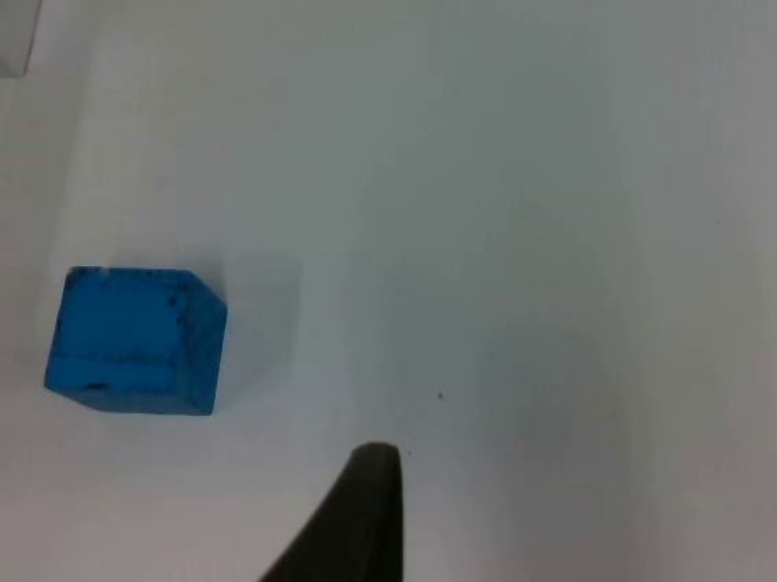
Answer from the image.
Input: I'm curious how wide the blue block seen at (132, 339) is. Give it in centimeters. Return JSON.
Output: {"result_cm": 6.8}
